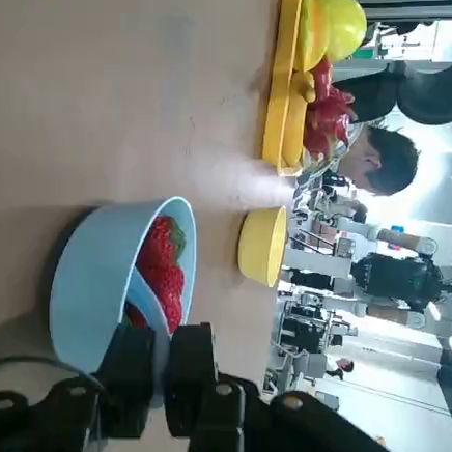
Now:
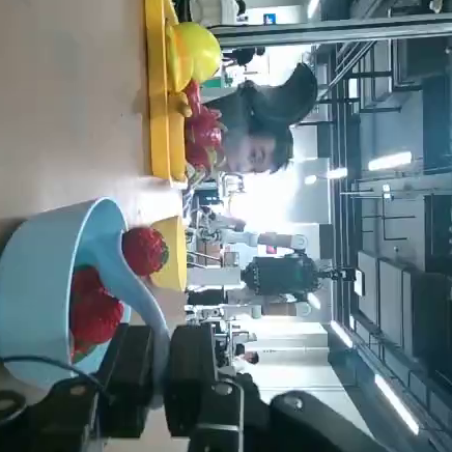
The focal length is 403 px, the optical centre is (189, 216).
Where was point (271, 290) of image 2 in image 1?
[381, 292]
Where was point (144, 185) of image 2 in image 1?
[248, 169]
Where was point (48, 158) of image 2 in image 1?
[132, 144]
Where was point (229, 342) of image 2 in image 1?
[327, 330]
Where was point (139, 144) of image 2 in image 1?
[250, 126]
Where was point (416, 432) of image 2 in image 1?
out of view
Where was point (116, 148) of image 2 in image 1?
[220, 131]
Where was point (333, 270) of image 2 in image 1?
out of view
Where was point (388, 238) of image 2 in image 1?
out of view
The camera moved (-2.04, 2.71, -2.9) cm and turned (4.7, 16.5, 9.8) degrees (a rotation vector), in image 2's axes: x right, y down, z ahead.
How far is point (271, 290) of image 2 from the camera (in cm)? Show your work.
In image 1: (381, 292)
Lens distortion: small
With the camera's turn undone = (381, 292) rotated by (-4.7, -16.5, -9.8) degrees = (267, 296)
Shift in y = 296 - 290 = 6 px, too small to triangulate
Depth ≈ 248.4 cm
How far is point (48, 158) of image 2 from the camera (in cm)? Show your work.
In image 1: (132, 144)
Lens distortion: small
With the camera's turn undone = (132, 144) rotated by (-4.7, -16.5, -9.8) degrees = (-3, 195)
Shift in x = -3 - 48 = -51 px
Pixels from centre = -3 - 189 = -192 px
Depth = (focal length · move right - pixels from centre · move ahead) / shift = (403 · (-2.04) - (-192) · (-2.9)) / (-51) = (-822.12 - 556.8) / (-51) = -1378.92 / (-51) = 27.0 cm
